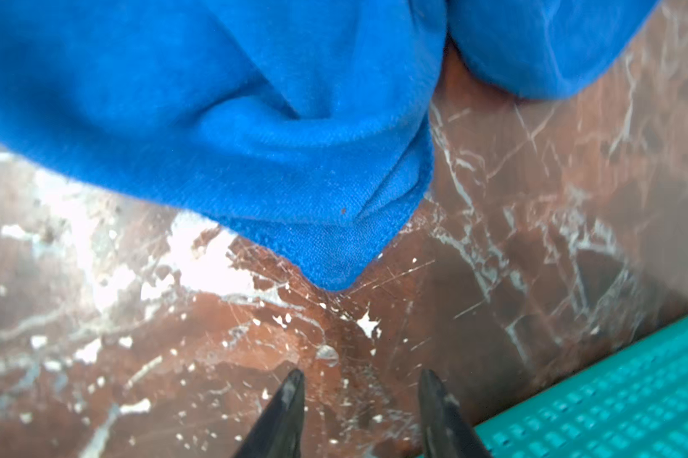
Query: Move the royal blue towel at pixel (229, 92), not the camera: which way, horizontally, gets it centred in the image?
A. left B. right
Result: B
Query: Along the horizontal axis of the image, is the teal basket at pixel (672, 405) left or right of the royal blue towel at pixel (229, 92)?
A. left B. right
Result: B
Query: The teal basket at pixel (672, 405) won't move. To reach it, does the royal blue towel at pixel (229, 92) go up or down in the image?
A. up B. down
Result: B
